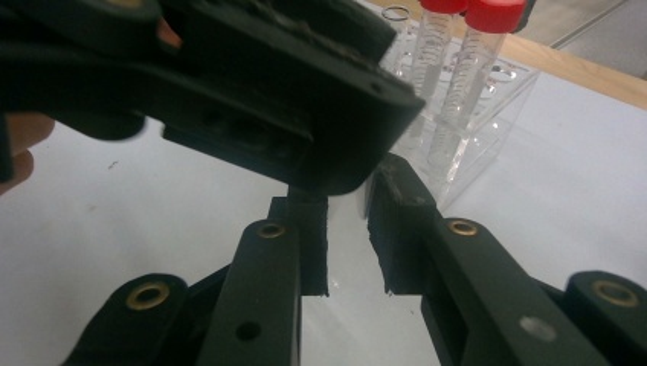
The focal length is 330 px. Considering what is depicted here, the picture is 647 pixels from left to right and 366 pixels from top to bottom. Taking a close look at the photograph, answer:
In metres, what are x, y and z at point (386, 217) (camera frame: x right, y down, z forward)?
(0.017, 0.009, 0.091)

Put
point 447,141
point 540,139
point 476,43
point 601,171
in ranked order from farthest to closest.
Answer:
1. point 540,139
2. point 601,171
3. point 447,141
4. point 476,43

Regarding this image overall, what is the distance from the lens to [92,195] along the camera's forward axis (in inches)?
9.04

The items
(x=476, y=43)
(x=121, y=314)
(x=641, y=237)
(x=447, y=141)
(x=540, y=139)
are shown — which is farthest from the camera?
(x=540, y=139)

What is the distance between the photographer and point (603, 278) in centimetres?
6.5

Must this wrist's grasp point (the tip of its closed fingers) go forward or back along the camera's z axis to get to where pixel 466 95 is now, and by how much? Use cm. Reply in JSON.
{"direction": "forward", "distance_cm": 4.9}

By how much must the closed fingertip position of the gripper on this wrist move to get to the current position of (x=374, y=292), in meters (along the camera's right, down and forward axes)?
(0.020, 0.054, 0.071)

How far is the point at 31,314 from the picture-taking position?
0.579ft

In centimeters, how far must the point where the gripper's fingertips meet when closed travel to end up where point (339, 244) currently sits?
9.7

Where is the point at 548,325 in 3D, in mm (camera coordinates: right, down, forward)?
(35, 22, 52)

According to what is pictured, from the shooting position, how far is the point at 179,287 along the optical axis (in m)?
0.06

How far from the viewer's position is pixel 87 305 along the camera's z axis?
0.18 meters

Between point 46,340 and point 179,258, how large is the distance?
0.07 metres

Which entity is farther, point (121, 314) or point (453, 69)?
point (453, 69)

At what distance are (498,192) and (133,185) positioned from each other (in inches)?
10.10

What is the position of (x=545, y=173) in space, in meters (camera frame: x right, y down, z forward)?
(0.162, -0.007, 0.240)

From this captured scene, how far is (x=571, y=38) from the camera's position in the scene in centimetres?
183.2

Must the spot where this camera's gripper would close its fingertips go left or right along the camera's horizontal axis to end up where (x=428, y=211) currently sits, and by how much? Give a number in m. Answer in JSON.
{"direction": "right", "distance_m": 0.017}

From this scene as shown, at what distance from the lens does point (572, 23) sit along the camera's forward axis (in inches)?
76.70

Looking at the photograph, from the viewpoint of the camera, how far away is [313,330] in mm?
171

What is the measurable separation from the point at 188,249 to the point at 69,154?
0.14 m

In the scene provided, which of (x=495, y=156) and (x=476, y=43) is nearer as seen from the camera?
(x=476, y=43)

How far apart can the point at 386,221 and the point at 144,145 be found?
23.9 cm

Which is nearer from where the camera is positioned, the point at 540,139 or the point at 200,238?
the point at 200,238

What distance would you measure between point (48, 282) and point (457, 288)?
0.733 feet

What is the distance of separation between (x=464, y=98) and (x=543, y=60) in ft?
1.00

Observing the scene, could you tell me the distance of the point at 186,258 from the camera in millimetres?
198
